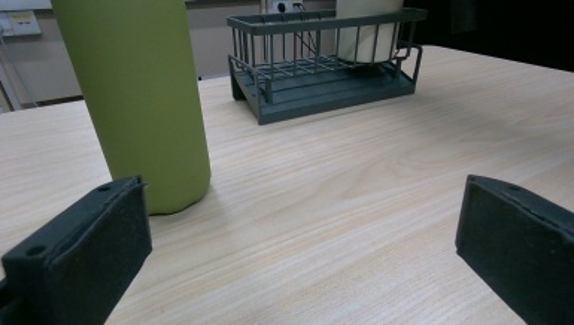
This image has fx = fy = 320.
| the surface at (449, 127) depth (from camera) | 36 centimeters |
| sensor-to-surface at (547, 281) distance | 7 centimeters |
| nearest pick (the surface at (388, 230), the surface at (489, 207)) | the surface at (489, 207) |
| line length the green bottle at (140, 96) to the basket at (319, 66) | 30 centimeters |
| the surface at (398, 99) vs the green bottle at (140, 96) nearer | the green bottle at (140, 96) |
